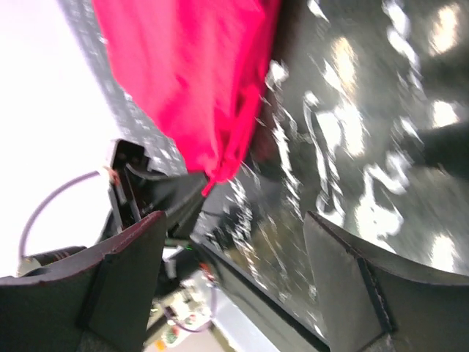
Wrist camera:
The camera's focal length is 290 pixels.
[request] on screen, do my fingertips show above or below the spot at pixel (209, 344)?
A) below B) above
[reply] B) above
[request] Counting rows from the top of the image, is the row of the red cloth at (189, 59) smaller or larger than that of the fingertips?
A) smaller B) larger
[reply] A) smaller
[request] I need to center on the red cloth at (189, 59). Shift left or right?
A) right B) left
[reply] B) left
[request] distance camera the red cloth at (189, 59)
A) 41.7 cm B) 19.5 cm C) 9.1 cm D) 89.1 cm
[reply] B) 19.5 cm
